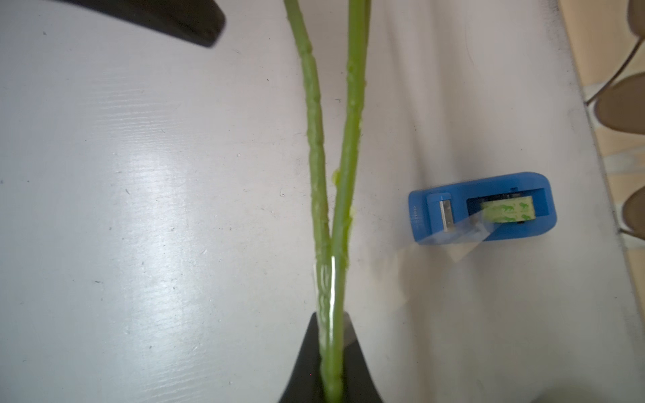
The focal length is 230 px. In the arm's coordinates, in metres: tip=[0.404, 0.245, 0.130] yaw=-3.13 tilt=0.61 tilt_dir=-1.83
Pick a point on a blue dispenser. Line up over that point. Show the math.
Blue dispenser: pixel (481, 210)
Spot straight below the gripper: (305, 272)
Error right in the picture ≈ 0.151 m
Error up in the picture ≈ 0.055 m
Picture right, in the arm's axes = (cos(yaw), sin(yaw)) = (cos(-3.13), sin(-3.13)) = (-1.000, -0.012)
Picture up, in the arm's axes = (-sin(yaw), cos(yaw)) = (0.012, -1.000)
Move = error right × picture right + error up × picture up = 0.151 × (-1.000, -0.012) + 0.055 × (0.012, -1.000) = (-0.150, -0.057) m
Target = tip + move = (0.404, 0.245) + (-0.150, -0.057) = (0.254, 0.188) m
Distance to move = √((-0.150)² + (-0.057)²) = 0.160 m
Lined up already (within 0.02 m)? 0.160 ≥ 0.02, so no
